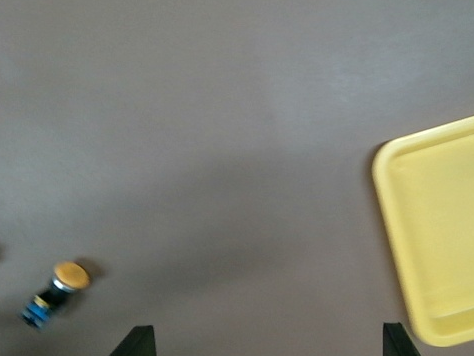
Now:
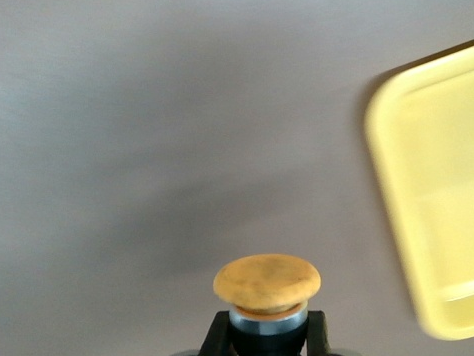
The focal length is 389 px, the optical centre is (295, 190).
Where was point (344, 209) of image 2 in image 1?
[356, 236]
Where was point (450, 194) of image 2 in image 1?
[429, 228]
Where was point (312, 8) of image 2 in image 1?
[338, 105]
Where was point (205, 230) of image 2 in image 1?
[257, 248]
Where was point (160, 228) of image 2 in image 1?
[226, 245]
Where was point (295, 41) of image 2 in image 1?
[327, 123]
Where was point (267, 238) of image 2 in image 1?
[301, 257]
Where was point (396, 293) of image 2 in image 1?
[395, 309]
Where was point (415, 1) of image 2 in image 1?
[398, 104]
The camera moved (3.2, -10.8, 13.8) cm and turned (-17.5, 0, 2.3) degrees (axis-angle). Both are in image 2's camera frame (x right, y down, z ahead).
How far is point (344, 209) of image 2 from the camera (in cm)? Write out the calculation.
In image 1: (356, 236)
Lens distortion: small
Corrected for the turn = (356, 236) rotated by (17.5, 0, -2.3) degrees = (356, 114)
Shift in y = 114 - 209 = -95 px
Pixels from centre = 114 - 190 = -76 px
Depth = (focal length × move down - pixels from centre × move ahead) / shift = (389 × (-10.8) - (-76) × 13.8) / (-95) = (-4201.2 - (-1048.8)) / (-95) = -3152.4 / (-95) = 33.2 cm
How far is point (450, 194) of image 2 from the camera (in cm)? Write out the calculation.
In image 1: (429, 228)
Lens distortion: small
Corrected for the turn = (429, 228) rotated by (17.5, 0, -2.3) degrees = (431, 102)
Shift in y = 102 - 194 = -92 px
Pixels from centre = 102 - 190 = -88 px
Depth = (focal length × move down - pixels from centre × move ahead) / shift = (389 × (-10.8) - (-88) × 13.8) / (-92) = (-4201.2 - (-1214.4)) / (-92) = -2986.8 / (-92) = 32.5 cm
